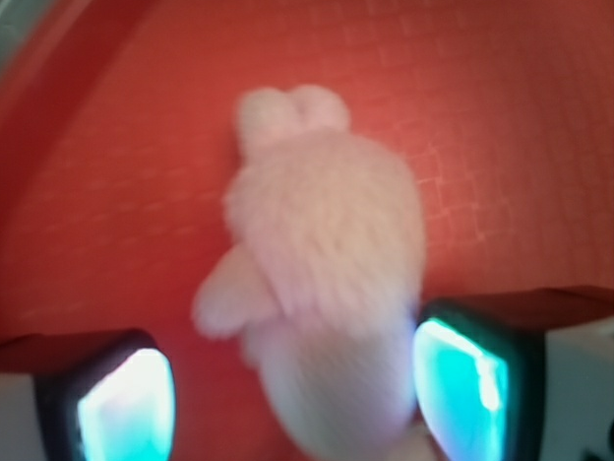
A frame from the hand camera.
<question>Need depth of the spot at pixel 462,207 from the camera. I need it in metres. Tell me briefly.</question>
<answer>Along the camera's viewing axis, the spot at pixel 462,207 is 0.091 m out.</answer>
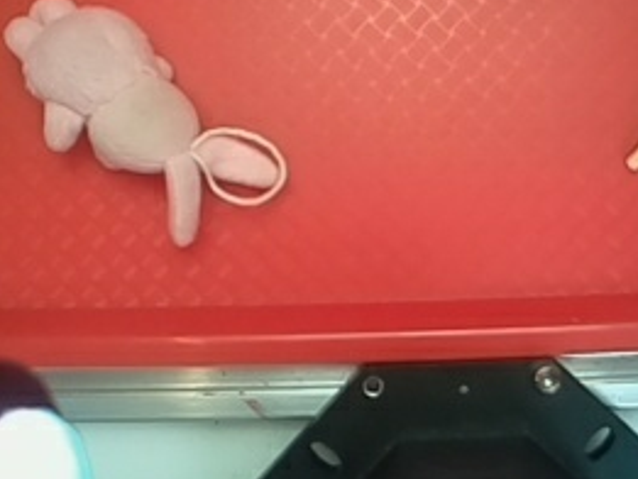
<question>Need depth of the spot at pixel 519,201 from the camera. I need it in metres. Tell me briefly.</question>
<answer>Along the camera's viewing axis, the spot at pixel 519,201 is 0.287 m out.</answer>
